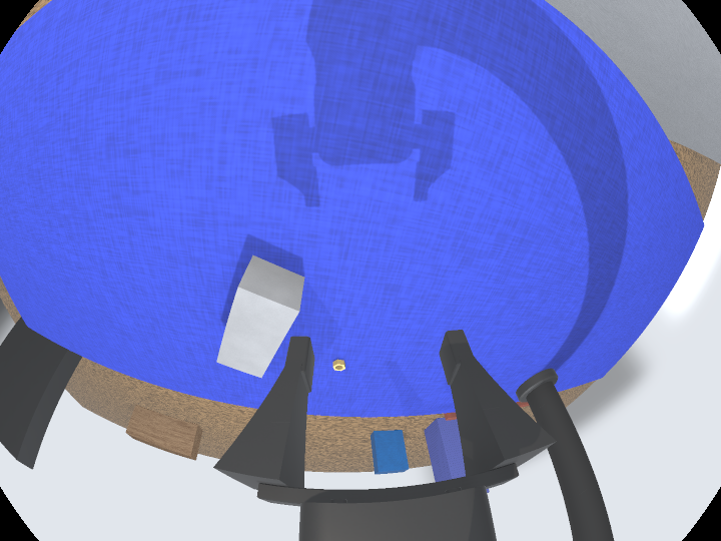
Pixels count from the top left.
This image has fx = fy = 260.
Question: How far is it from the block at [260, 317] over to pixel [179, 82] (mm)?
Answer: 181 millimetres.

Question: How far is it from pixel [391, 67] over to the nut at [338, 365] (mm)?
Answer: 277 millimetres.

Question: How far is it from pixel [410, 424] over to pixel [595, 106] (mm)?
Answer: 2706 millimetres.

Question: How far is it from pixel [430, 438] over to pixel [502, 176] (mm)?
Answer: 2804 millimetres.

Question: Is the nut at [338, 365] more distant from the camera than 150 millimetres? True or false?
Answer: True.

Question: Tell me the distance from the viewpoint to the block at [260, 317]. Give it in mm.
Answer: 181 millimetres.

